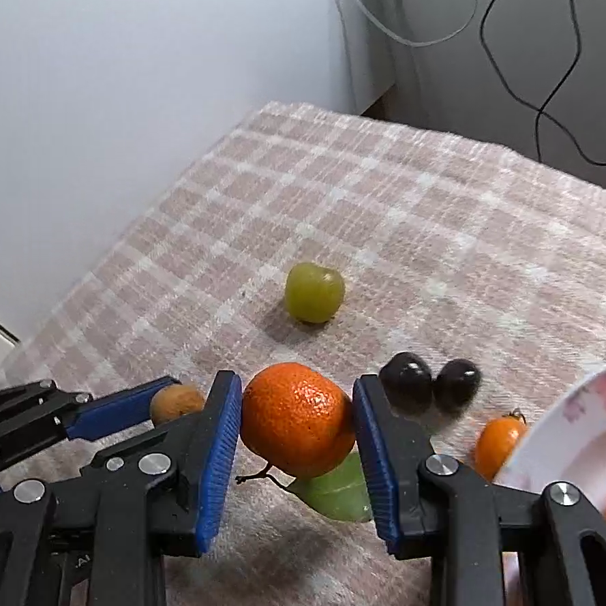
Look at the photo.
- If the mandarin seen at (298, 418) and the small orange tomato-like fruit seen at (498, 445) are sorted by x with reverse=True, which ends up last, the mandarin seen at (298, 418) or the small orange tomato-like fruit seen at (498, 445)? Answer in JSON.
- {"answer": "the mandarin"}
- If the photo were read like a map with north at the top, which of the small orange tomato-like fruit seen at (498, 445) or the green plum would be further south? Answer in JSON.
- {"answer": "the small orange tomato-like fruit"}
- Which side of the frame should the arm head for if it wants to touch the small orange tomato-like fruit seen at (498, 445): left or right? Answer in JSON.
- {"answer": "right"}
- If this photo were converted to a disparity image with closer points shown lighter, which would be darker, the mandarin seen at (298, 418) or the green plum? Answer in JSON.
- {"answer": "the green plum"}
